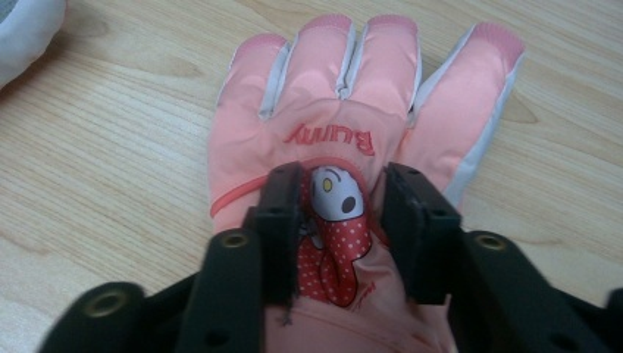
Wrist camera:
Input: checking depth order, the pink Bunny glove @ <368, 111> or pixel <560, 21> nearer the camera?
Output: The pink Bunny glove @ <368, 111>
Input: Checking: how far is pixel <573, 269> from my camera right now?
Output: 13.7 cm
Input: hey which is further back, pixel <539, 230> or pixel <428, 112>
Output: Pixel <539, 230>
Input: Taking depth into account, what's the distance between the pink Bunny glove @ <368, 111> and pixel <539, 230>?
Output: 10.5 cm
